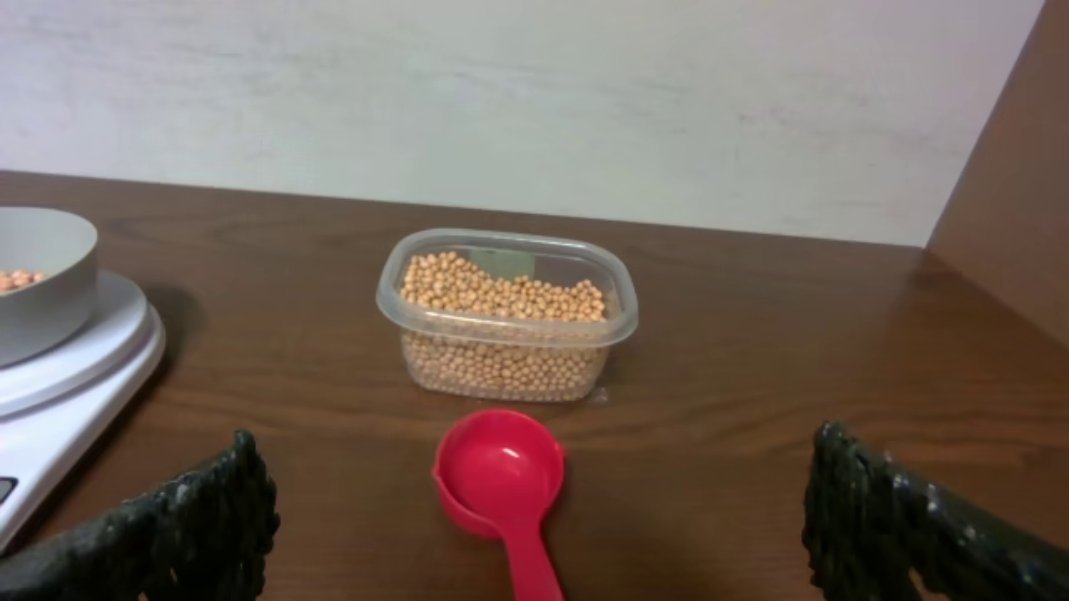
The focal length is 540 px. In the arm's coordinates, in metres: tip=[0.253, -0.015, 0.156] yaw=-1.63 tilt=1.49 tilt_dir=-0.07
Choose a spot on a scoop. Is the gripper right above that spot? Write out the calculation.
Scoop: at (498, 461)
Where the gripper would land: below the image
Gap right in the image ≈ -0.005 m
Gap up in the image ≈ 0.143 m
Image right, in the arm's axes = (cos(yaw), sin(yaw)) = (cos(-1.63), sin(-1.63)) = (-0.059, -0.998)
Image up, in the arm's axes = (-sin(yaw), cos(yaw)) = (0.998, -0.059)
Move = gap right × image right + gap up × image up = -0.005 × (-0.059, -0.998) + 0.143 × (0.998, -0.059) = (0.143, -0.003) m
New position = tip + move = (0.253, -0.015) + (0.143, -0.003) = (0.396, -0.018) m
Length of the move = √(0.143² + (-0.003)²) = 0.143 m
Lined up (within 0.02 m)? 0.143 ≥ 0.02, so no
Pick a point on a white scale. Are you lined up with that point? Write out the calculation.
White scale: at (69, 389)
Where the gripper would land: below the image
Gap right in the image ≈ -0.236 m
Gap up in the image ≈ 0.156 m
Image right, in the arm's axes = (cos(yaw), sin(yaw)) = (cos(-1.63), sin(-1.63)) = (-0.059, -0.998)
Image up, in the arm's axes = (-sin(yaw), cos(yaw)) = (0.998, -0.059)
Move = gap right × image right + gap up × image up = -0.236 × (-0.059, -0.998) + 0.156 × (0.998, -0.059) = (0.170, 0.226) m
New position = tip + move = (0.253, -0.015) + (0.170, 0.226) = (0.423, 0.211) m
Length of the move = √(0.170² + 0.226²) = 0.283 m
Lined up (within 0.02 m)? 0.283 ≥ 0.02, so no
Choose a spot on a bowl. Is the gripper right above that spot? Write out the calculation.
Bowl: at (45, 236)
Where the gripper would land: below the image
Gap right in the image ≈ -0.289 m
Gap up in the image ≈ 0.233 m
Image right, in the arm's axes = (cos(yaw), sin(yaw)) = (cos(-1.63), sin(-1.63)) = (-0.059, -0.998)
Image up, in the arm's axes = (-sin(yaw), cos(yaw)) = (0.998, -0.059)
Move = gap right × image right + gap up × image up = -0.289 × (-0.059, -0.998) + 0.233 × (0.998, -0.059) = (0.250, 0.275) m
New position = tip + move = (0.253, -0.015) + (0.250, 0.275) = (0.503, 0.260) m
Length of the move = √(0.250² + 0.275²) = 0.372 m
Lined up (within 0.02 m)? 0.372 ≥ 0.02, so no
